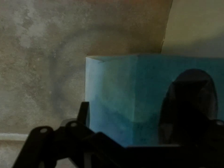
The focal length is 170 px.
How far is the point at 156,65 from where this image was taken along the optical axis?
127 mm

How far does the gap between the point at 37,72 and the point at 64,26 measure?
0.067 m

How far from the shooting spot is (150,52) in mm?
278

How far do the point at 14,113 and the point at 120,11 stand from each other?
198 millimetres

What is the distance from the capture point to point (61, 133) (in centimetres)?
11.2

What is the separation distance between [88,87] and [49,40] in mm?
77

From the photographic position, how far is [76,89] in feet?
0.772

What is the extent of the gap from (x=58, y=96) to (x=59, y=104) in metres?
0.011

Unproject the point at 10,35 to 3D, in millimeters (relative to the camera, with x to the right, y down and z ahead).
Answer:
(-118, -56, 193)

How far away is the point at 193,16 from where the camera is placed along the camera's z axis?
0.806 ft

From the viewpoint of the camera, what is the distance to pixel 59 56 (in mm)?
220

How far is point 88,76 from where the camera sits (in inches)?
8.80

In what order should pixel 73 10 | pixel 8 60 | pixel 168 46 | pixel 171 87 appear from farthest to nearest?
pixel 168 46, pixel 73 10, pixel 8 60, pixel 171 87

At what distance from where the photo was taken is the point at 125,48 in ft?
0.851

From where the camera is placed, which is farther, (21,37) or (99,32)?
(99,32)

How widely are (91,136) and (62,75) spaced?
0.146 meters

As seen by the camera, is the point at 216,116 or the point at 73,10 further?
the point at 73,10

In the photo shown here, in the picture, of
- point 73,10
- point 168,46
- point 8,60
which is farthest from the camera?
point 168,46

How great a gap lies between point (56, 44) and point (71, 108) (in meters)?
0.089

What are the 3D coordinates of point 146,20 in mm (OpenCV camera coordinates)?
(53, -98, 267)

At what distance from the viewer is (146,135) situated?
131mm

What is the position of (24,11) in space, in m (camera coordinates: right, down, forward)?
(-0.103, -0.085, 0.195)

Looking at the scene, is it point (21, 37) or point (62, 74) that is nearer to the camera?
point (21, 37)
